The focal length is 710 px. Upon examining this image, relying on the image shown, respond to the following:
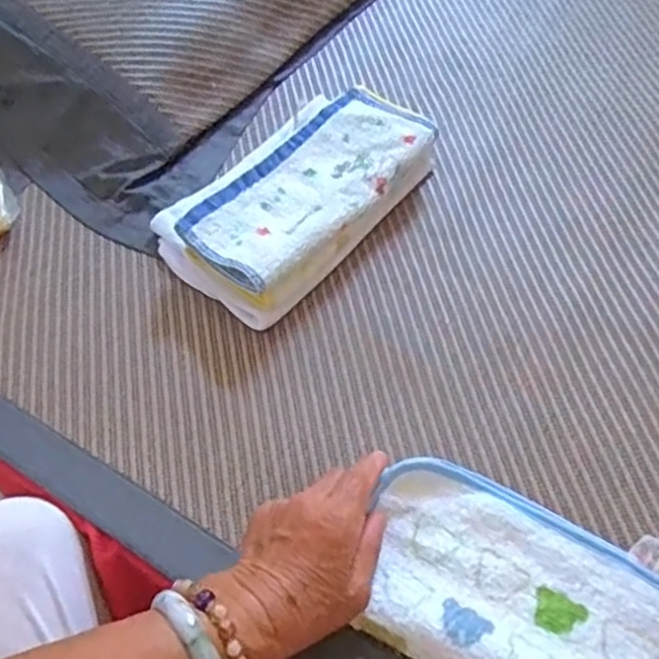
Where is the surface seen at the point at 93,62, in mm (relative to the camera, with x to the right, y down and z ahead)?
(-238, -268, 681)

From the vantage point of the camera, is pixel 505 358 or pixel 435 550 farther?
pixel 505 358

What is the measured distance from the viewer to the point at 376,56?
0.83 metres

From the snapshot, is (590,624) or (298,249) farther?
(298,249)

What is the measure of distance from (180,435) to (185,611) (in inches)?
6.56

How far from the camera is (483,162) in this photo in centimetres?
71.4

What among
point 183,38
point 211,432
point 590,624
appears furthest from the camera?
point 183,38

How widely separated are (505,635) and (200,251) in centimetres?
35.2

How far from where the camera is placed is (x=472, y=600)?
0.46 meters

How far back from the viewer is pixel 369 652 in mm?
460

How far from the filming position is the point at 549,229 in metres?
0.67

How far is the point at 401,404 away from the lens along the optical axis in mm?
565

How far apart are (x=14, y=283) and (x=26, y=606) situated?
0.29m

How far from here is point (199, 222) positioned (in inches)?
23.11

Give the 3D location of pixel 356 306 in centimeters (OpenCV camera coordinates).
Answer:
(2.3, -2.1, 61.6)

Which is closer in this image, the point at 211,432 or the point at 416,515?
the point at 416,515

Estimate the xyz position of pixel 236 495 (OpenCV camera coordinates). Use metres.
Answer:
(-0.068, 0.120, 0.523)

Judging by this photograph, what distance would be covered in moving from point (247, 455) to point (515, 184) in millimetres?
376

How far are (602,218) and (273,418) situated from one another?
1.195 ft

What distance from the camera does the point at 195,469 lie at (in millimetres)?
533

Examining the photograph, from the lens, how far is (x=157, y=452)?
538 mm

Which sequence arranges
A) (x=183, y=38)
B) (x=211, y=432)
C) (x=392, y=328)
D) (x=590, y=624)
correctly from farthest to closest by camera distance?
(x=183, y=38)
(x=392, y=328)
(x=211, y=432)
(x=590, y=624)

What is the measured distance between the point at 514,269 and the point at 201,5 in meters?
0.43
